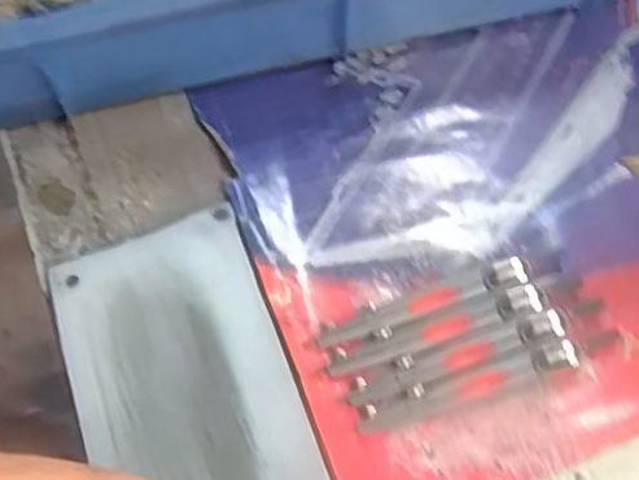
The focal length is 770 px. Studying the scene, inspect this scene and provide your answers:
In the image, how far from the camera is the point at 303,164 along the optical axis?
0.407 metres

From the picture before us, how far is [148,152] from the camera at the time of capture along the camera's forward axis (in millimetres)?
413

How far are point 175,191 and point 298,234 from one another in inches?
2.68

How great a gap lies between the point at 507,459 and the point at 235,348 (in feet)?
0.429

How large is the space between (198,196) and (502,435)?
0.187m

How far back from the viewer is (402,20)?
16.71 inches

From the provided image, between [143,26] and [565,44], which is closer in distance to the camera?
[143,26]

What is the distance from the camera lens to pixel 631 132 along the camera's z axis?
16.32 inches

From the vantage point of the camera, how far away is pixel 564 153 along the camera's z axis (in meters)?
0.407

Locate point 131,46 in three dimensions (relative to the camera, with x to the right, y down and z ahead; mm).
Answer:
(-90, -92, 372)

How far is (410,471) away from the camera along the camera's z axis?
13.16 inches

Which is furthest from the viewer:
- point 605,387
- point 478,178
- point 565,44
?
point 565,44

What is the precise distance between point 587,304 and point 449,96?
0.138 m

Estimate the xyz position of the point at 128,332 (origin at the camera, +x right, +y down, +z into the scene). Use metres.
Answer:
(-0.087, 0.043, 0.358)

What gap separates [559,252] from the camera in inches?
14.93

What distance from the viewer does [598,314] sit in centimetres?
36.4

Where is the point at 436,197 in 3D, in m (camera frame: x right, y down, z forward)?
(0.060, -0.022, 0.396)

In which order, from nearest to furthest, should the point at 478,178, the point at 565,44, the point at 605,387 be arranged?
the point at 605,387 < the point at 478,178 < the point at 565,44

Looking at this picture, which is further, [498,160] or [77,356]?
[498,160]

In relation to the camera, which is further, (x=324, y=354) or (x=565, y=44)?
(x=565, y=44)

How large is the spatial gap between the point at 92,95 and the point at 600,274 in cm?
27.4

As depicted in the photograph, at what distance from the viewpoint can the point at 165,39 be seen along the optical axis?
14.80 inches

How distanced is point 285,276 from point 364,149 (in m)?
0.084
